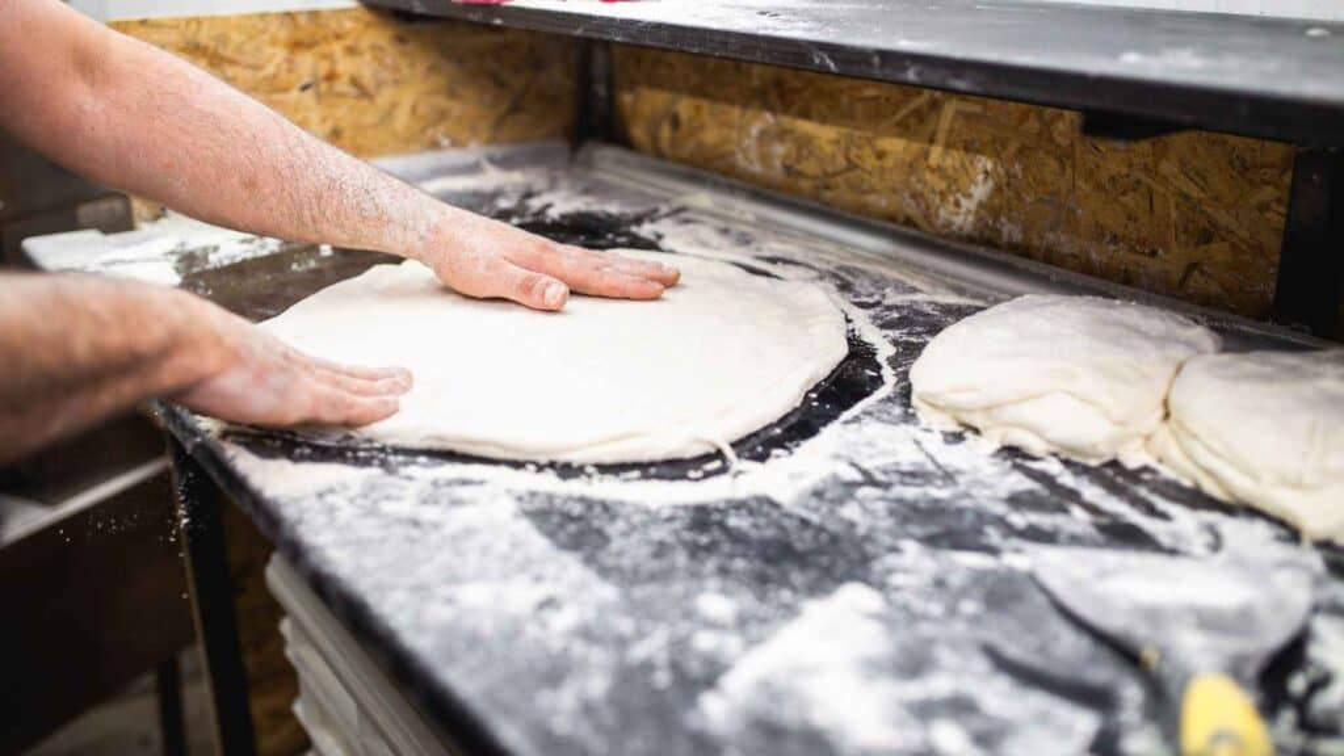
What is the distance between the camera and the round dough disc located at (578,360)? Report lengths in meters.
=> 0.880 meters
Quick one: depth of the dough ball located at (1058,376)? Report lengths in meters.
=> 0.798 meters
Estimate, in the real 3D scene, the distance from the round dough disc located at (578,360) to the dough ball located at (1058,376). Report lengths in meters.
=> 0.322 meters
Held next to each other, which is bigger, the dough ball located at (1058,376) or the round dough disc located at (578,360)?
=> The round dough disc
